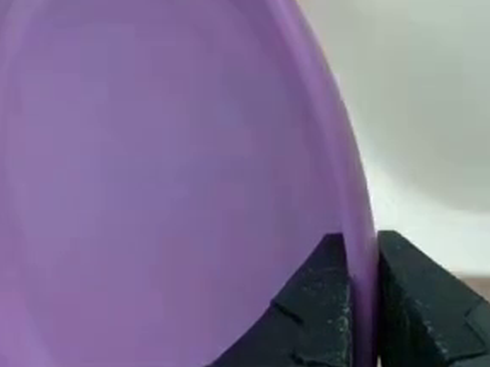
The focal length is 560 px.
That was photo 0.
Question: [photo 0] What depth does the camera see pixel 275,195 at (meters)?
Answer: 0.132 metres

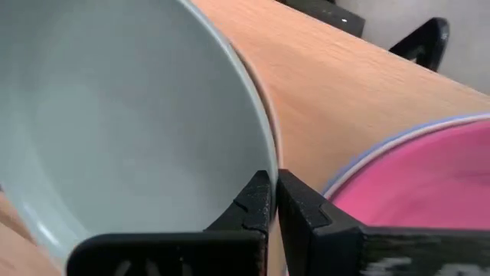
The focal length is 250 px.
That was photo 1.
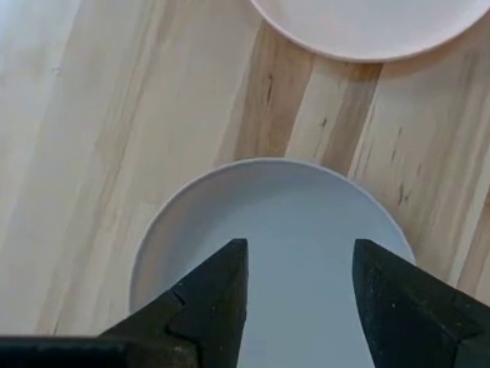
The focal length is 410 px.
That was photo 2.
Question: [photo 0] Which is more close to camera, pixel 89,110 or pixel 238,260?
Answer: pixel 238,260

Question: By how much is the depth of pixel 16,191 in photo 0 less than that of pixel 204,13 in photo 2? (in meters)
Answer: 0.087 metres

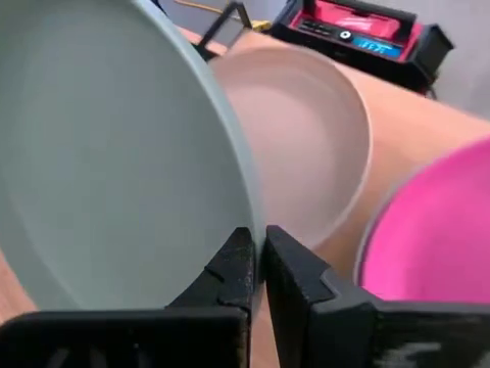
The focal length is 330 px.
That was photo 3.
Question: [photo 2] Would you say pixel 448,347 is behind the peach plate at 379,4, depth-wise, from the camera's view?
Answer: no

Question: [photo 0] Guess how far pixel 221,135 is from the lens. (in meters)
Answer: 0.143 metres

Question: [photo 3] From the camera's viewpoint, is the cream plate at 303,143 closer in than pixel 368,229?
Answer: no

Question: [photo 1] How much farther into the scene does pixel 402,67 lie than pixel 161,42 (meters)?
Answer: 0.029 metres

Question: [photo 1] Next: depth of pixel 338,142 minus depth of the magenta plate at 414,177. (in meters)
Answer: 0.035 metres

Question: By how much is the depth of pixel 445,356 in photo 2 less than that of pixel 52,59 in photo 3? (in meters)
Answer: 0.070 metres

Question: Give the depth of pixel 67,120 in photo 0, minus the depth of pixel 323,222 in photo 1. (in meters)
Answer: 0.119 metres

